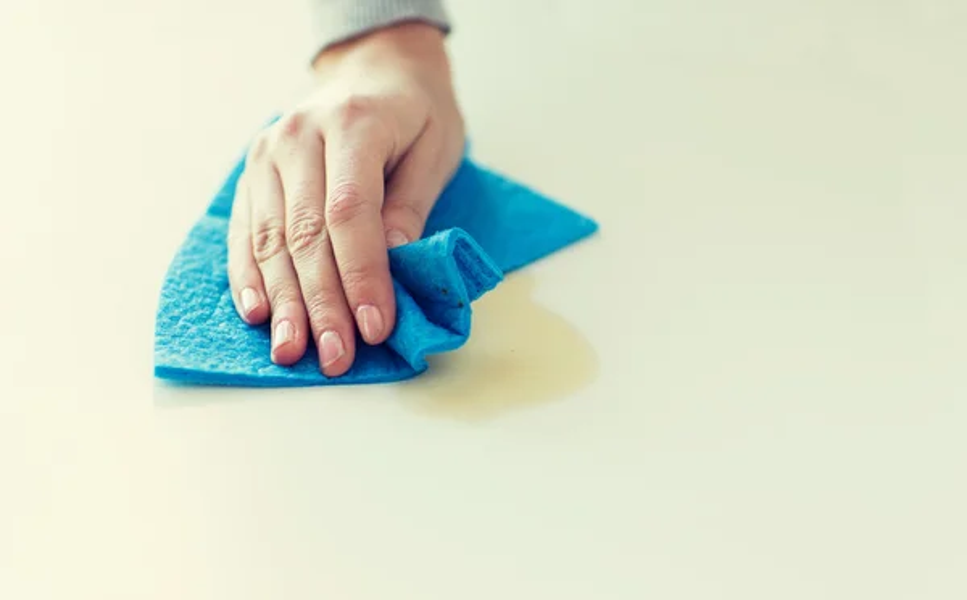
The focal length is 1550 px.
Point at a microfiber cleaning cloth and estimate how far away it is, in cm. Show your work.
Location: (419, 275)
Opposite edges: (155, 345), (593, 223)
Size in the image = √((593 - 155)² + (345 - 223)²) = 455 px
Real size ≈ 19.5 cm
Depth = focal length × real size / size in the image = 1550 × 19.5 / 455 = 66.4 cm
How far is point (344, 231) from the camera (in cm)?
67.4
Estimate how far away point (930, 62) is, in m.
0.849
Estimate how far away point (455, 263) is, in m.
0.639
